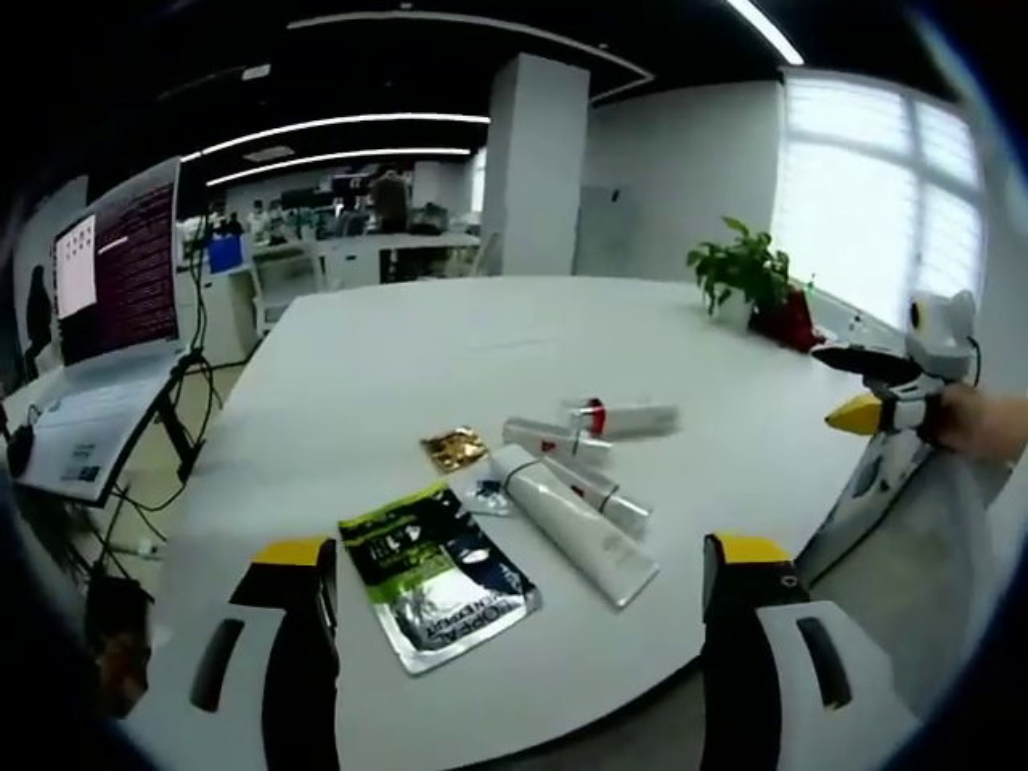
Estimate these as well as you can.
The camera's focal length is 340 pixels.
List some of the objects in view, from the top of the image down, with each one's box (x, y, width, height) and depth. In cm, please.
1. green potted plant: [686, 217, 103, 112]; 84.6 cm
2. white chair: [249, 243, 77, 96]; 147.9 cm
3. white tube: [564, 398, 114, 41]; 40.4 cm
4. white tube: [503, 418, 109, 46]; 37.5 cm
5. gold foil packet: [421, 427, 67, 47]; 37.9 cm
6. white tube: [490, 445, 169, 164]; 25.5 cm
7. white tube: [543, 453, 109, 87]; 29.6 cm

